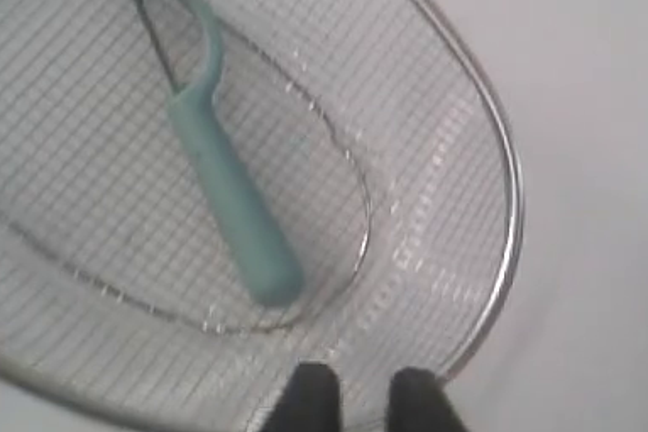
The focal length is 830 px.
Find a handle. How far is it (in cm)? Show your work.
Position in the image: (271, 273)
Opposite edges: (180, 91), (286, 304)
Span in the image = sqrt((286 - 180)^2 + (304 - 91)^2) = 238 px
Actual span ≈ 9.6 cm
Distance from the camera = focal length * actual span / span in the image = 830 * 9.6 / 238 = 33.5 cm
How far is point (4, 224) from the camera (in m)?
0.33
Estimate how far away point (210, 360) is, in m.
0.34
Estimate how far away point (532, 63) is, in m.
0.41
